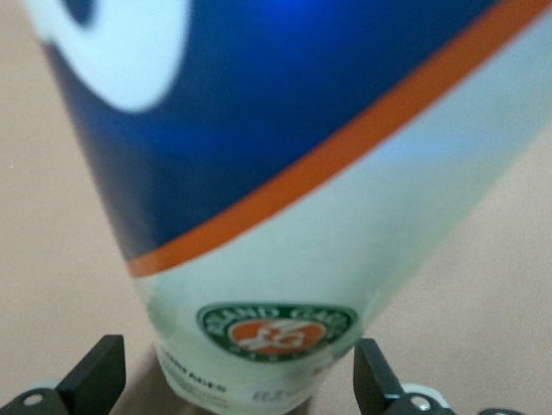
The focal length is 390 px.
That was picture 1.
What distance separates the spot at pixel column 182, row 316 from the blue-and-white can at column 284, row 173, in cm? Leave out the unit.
4.5
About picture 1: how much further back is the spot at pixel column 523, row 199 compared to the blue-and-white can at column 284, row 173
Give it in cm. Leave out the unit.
16.8
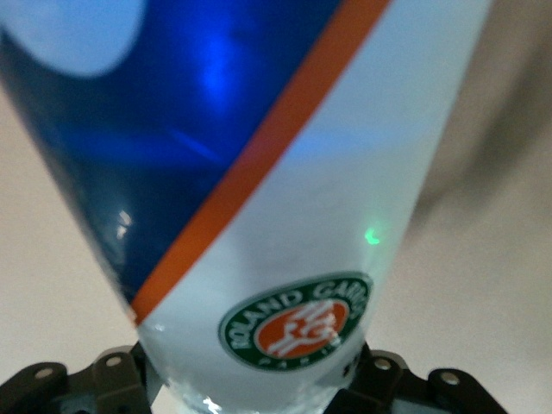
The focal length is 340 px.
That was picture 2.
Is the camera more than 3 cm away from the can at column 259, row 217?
Yep
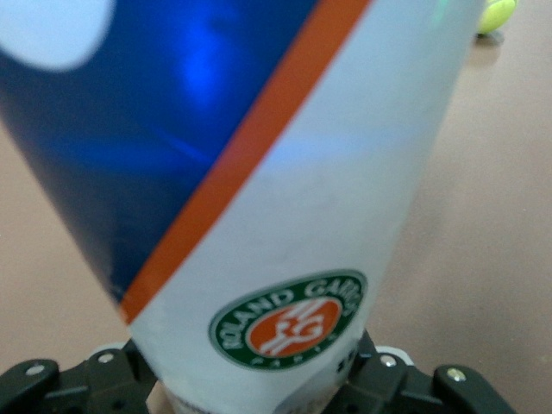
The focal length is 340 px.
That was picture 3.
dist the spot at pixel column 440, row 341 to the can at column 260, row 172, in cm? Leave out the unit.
16.8
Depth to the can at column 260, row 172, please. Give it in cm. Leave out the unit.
5.2
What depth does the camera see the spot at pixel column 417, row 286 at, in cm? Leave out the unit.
19.4
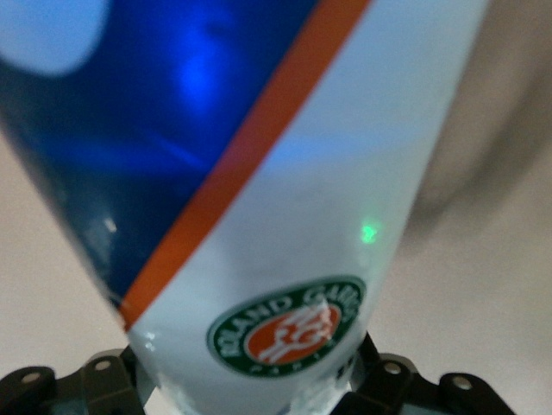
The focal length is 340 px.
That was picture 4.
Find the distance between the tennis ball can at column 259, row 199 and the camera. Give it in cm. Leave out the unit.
7.1
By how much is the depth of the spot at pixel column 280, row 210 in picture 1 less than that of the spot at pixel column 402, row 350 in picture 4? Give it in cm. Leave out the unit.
10.5
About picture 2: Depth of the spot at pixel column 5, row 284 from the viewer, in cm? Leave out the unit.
18.9
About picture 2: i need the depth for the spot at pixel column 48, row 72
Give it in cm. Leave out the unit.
7.8
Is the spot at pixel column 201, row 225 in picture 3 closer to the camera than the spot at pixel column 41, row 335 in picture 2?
Yep
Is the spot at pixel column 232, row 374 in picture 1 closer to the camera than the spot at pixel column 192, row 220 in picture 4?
Nope
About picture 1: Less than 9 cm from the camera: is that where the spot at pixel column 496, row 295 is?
Nope
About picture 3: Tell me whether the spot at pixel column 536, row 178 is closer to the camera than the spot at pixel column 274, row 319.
Nope
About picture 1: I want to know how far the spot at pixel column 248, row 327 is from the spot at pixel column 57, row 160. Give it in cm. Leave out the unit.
19.8
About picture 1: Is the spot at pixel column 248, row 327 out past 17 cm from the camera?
Nope
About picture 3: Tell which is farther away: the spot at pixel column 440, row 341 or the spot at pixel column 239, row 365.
spot at pixel column 440, row 341
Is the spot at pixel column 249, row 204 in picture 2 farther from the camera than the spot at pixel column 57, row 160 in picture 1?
Nope
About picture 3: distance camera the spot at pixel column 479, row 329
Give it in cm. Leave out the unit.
17.8
